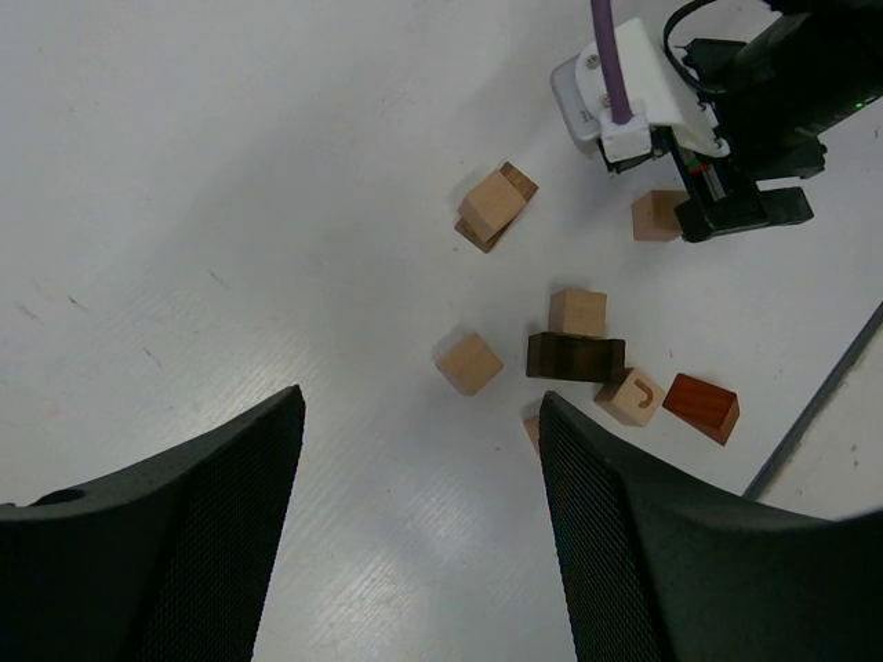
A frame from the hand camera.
**Question:** open gripper how much for the reddish-brown block at (700, 403)?
**Answer:** 0.032 metres

**Question:** Tell me the width of the light tan cube at (491, 206) in the real world.
**Answer:** 0.037 metres

**Question:** how long the reddish-brown block at (700, 403) is?
**Answer:** 0.051 metres

**Question:** What's the actual width across the light brown block at (471, 364)?
**Answer:** 0.033 metres

**Question:** Give the 3D distance separating the light tan cube at (491, 206) and the light brown block at (471, 364).
**Answer:** 0.102 metres

**Question:** What is the depth value of the reddish-brown block at (700, 403)?
**Answer:** 0.384 metres

